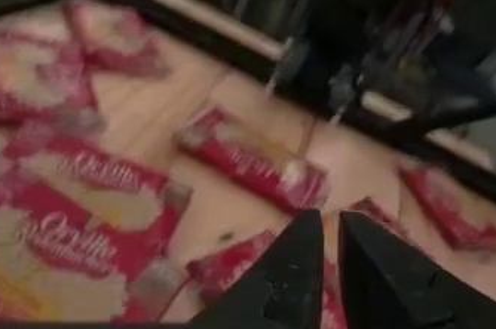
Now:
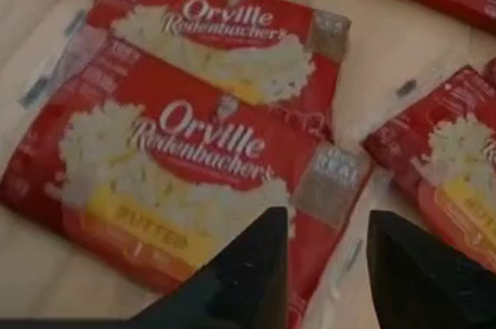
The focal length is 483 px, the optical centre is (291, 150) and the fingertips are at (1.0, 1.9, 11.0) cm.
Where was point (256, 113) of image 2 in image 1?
[113, 232]
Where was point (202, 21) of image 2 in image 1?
[88, 169]
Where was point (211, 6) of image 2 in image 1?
[96, 162]
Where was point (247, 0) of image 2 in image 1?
[122, 163]
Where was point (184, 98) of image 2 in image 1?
[63, 213]
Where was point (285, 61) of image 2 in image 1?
[142, 204]
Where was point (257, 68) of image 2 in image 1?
[121, 205]
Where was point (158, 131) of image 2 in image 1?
[38, 230]
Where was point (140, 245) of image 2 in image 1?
[2, 304]
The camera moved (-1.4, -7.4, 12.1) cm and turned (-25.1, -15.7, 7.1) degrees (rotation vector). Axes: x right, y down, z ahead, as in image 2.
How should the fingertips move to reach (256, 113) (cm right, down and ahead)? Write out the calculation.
Same point in image 1: (113, 232)
Lens distortion: small
Without the rotation = (113, 232) rotated by (25.1, 15.7, -7.1) degrees = (251, 30)
Disparity in y = 30 - 113 = -83 px
Pixels from centre = 30 - 150 = -120 px
Depth = (focal length * move down - pixels from centre * move ahead) / disparity = (483 * (-7.4) - (-120) * 12.1) / (-83) = (-3574.2 - (-1452)) / (-83) = -2122.2 / (-83) = 25.6 cm
Right of the camera = (x - centre x) * depth / focal length = (256 - 291) * 25.6 / 483 = -1.9 cm
Down from the camera = (y - centre y) * depth / focal length = (113 - 150) * 25.6 / 483 = -2.0 cm
Offset = (right, down, depth) - fingertips = (-1.9, -2.0, 25.6) - (1.0, 1.9, 11.0) = (-2.9, -3.9, 14.6) cm
If I closed now, would that point be between the fingertips? no
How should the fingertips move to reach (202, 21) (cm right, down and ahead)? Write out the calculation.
Same point in image 1: (88, 169)
Lens distortion: small
Without the rotation = (88, 169) rotated by (25.1, 15.7, -7.1) degrees = (214, -29)
Disparity in y = -29 - 21 = -50 px
Pixels from centre = -29 - 150 = -179 px
Depth = (focal length * move down - pixels from centre * move ahead) / disparity = (483 * (-7.4) - (-179) * 12.1) / (-50) = (-3574.2 - (-2165.9)) / (-50) = -1408.3 / (-50) = 28.2 cm
Right of the camera = (x - centre x) * depth / focal length = (202 - 291) * 28.2 / 483 = -5.2 cm
Down from the camera = (y - centre y) * depth / focal length = (21 - 150) * 28.2 / 483 = -7.5 cm
Offset = (right, down, depth) - fingertips = (-5.2, -7.5, 28.2) - (1.0, 1.9, 11.0) = (-6.2, -9.4, 17.2) cm
If I closed now, would that point be between the fingertips? no
